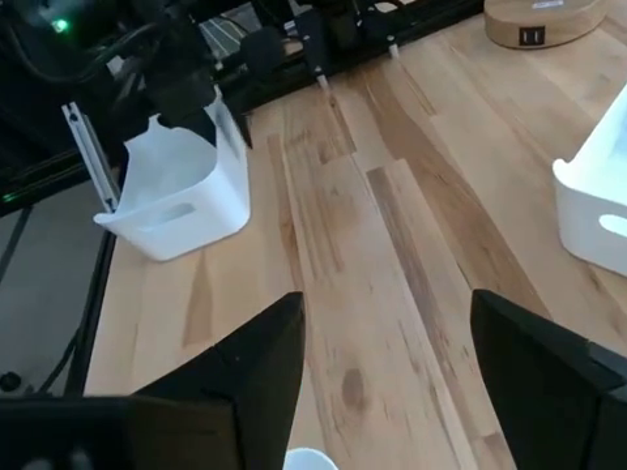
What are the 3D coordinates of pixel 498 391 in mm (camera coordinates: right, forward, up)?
(40, 86, -33)

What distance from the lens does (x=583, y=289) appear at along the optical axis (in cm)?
29.1

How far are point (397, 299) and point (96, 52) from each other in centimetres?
30.1

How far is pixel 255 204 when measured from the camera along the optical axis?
0.492m

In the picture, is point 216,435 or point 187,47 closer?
point 216,435

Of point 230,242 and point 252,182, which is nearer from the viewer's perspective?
point 230,242

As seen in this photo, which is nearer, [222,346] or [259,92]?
[222,346]

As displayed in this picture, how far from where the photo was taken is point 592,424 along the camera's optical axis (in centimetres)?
5.7

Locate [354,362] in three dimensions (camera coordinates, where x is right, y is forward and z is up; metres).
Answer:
(0.033, 0.325, -0.099)

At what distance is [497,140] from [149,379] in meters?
0.404

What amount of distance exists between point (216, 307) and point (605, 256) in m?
0.334

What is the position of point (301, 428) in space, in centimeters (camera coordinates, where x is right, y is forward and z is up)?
(-0.8, 30.9, -14.2)

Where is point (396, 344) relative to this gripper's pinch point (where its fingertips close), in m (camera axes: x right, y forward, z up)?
(0.044, 0.214, -0.066)

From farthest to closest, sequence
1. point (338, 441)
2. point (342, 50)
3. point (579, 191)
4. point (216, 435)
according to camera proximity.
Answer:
point (342, 50) → point (338, 441) → point (579, 191) → point (216, 435)

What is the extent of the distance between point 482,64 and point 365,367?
0.395 metres

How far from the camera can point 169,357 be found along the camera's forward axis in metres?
0.400

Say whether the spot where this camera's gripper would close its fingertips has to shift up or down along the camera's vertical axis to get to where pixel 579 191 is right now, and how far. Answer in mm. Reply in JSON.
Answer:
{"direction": "up", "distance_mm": 46}

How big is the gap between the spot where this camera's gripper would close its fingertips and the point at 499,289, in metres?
0.243

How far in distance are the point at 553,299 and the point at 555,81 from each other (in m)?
0.268

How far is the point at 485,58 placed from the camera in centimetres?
50.2

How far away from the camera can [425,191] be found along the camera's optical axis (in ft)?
1.331

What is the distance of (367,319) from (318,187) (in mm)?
179

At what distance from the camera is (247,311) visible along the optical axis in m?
0.397

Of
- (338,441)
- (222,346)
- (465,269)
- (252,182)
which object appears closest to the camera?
(222,346)

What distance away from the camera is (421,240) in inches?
14.63

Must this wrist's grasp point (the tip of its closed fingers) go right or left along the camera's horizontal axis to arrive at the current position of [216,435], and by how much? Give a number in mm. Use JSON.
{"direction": "left", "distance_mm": 32}

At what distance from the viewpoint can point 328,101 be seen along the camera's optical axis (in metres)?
0.571
